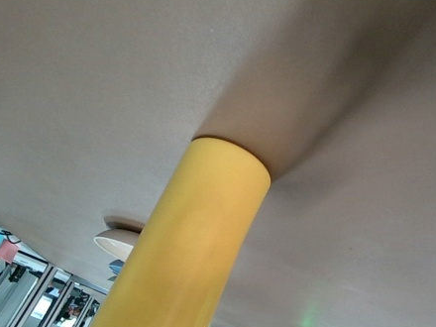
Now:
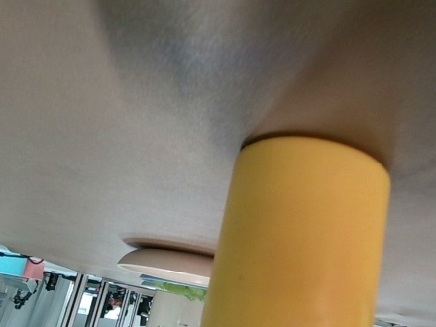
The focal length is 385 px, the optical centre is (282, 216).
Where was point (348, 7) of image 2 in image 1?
[231, 75]
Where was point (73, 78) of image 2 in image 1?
[109, 81]
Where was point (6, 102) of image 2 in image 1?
[65, 86]
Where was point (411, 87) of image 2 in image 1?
[266, 117]
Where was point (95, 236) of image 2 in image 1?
[82, 211]
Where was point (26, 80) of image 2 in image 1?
[83, 77]
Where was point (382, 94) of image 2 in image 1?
[255, 118]
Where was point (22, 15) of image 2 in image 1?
[95, 48]
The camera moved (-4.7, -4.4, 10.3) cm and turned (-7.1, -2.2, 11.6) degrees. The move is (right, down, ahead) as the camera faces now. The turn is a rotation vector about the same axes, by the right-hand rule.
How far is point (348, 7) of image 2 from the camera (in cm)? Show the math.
Match in image 1: (231, 75)
Lens distortion: small
Corrected for the turn = (231, 75) rotated by (7.1, 2.2, -11.6) degrees = (210, 32)
Shift in x = 210 - 348 = -138 px
Pixels from centre = 210 - 282 = -72 px
Depth = (focal length · move right - pixels from centre · move ahead) / shift = (385 · (-4.7) - (-72) · 10.3) / (-138) = (-1809.5 - (-741.6)) / (-138) = -1067.9 / (-138) = 7.7 cm
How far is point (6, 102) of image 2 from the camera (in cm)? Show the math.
Match in image 1: (65, 86)
Lens distortion: too large to triangulate
Depth by eye ≈ 14.5 cm
